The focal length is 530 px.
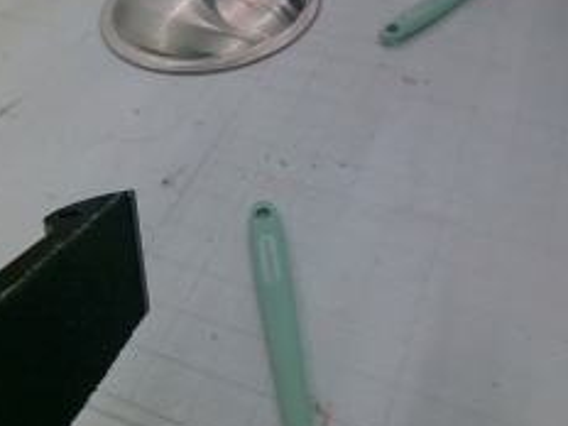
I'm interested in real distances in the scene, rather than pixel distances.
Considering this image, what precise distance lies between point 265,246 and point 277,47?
0.471 ft

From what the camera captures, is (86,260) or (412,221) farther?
(412,221)

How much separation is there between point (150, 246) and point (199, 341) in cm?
5.5

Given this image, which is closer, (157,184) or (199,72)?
(157,184)

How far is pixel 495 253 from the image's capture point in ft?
0.75

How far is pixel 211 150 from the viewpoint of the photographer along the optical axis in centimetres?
28.5

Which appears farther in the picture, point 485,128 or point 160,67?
point 160,67

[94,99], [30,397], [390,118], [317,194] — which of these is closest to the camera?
[30,397]

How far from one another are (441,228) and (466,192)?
0.03m

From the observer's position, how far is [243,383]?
21.2 cm

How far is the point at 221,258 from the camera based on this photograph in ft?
0.81

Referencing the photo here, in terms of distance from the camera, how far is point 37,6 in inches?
15.06

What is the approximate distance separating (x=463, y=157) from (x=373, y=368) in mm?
118

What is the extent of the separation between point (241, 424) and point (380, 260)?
0.286 feet

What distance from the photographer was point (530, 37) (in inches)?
12.20

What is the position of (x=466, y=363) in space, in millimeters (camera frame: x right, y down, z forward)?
(72, 59, 204)

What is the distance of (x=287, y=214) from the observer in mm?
256

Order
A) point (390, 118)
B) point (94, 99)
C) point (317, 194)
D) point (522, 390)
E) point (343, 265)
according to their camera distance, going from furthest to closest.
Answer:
1. point (94, 99)
2. point (390, 118)
3. point (317, 194)
4. point (343, 265)
5. point (522, 390)

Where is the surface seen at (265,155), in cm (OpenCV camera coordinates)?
(-0.9, -3.0, 27.8)

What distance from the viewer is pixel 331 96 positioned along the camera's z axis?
298mm

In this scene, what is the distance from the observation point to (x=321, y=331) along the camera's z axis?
0.721 feet

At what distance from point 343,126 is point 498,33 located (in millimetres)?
125

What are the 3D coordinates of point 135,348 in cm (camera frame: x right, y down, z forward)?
(-5.9, 5.4, 22.6)
